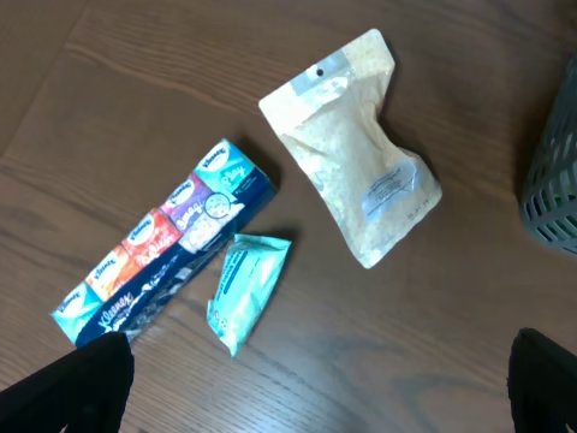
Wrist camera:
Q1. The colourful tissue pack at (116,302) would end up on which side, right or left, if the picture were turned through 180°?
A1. Right.

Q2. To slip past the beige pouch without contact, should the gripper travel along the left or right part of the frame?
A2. Left.

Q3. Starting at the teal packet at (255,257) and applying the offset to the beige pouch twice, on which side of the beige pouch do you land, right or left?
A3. Right.

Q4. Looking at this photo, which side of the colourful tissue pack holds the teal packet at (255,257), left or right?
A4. Right.

